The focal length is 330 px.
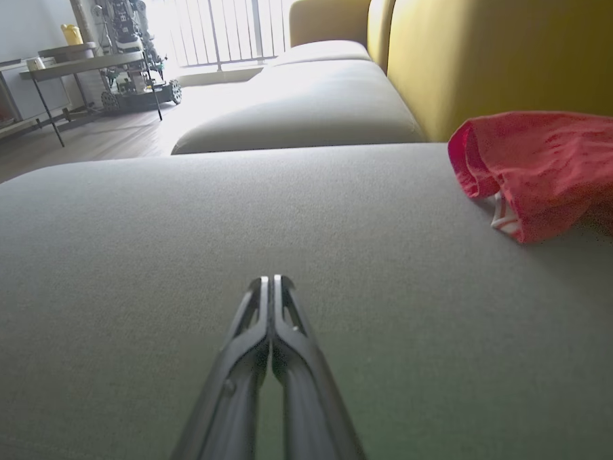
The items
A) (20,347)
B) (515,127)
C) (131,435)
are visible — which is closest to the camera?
(131,435)

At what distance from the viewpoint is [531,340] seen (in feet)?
0.695

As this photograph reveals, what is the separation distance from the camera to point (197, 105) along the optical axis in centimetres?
265.9

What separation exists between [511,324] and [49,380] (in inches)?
11.91

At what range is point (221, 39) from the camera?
11.502 ft

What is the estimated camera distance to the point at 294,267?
0.265 metres

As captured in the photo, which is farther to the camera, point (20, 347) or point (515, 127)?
point (515, 127)

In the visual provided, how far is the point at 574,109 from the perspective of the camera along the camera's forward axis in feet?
1.846

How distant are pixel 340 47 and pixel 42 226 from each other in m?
1.983

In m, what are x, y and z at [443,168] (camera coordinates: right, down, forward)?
(0.152, -0.068, 0.395)

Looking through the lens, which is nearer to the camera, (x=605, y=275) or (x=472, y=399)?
(x=472, y=399)

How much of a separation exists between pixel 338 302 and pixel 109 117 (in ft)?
10.027

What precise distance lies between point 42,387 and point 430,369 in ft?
0.816

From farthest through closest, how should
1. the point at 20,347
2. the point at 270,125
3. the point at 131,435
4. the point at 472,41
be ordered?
1. the point at 270,125
2. the point at 472,41
3. the point at 20,347
4. the point at 131,435

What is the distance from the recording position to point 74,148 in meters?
2.007

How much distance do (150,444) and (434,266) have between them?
0.221 m

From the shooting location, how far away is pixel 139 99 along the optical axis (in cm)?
263.7

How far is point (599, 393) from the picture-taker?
0.614 feet

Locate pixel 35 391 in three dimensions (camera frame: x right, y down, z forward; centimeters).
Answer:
(-18.1, 10.9, 20.3)

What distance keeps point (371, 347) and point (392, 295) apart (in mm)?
43

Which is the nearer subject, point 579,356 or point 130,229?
point 579,356

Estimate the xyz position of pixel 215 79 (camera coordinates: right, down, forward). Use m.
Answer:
(-0.956, -1.606, 3.498)

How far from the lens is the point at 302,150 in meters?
0.476
